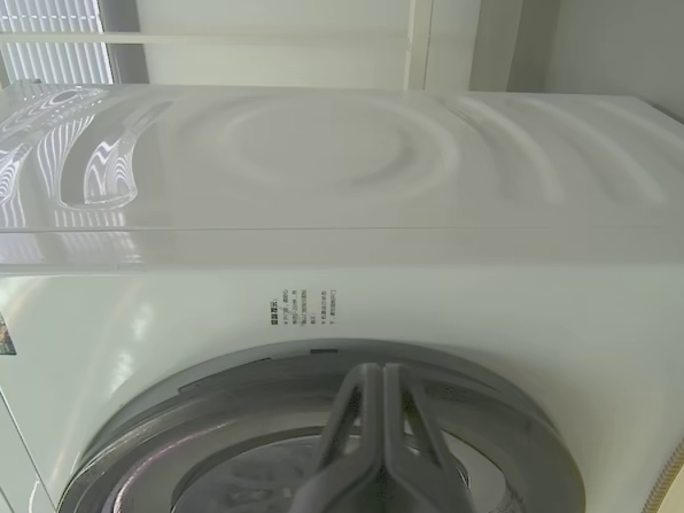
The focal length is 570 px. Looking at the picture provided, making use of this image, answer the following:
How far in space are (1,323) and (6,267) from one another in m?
0.042

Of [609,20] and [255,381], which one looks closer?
[255,381]

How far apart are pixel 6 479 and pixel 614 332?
538 mm

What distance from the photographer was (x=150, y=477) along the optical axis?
1.481 feet

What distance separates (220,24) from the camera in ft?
4.393

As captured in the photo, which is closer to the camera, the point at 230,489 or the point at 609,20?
the point at 230,489

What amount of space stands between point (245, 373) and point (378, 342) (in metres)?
0.103

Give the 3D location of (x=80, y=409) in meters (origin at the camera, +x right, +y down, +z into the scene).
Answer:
(-0.206, 0.120, 0.438)

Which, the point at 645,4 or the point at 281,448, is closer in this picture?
the point at 281,448

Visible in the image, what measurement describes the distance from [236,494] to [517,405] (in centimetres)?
26.8

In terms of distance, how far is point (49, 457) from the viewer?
46.5 cm

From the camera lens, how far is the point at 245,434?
1.423ft

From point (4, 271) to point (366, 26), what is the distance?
1.124 m

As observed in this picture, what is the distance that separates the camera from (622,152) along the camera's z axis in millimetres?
621

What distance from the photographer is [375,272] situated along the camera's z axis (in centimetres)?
40.4

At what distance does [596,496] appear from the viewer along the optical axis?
0.525 m

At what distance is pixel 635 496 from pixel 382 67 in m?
1.112

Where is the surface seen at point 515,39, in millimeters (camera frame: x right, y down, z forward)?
(339, -421, 1152)

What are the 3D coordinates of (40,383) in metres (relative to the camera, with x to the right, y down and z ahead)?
(-0.230, 0.097, 0.427)

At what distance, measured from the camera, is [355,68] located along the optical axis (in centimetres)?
138.5

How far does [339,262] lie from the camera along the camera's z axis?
40.7 centimetres
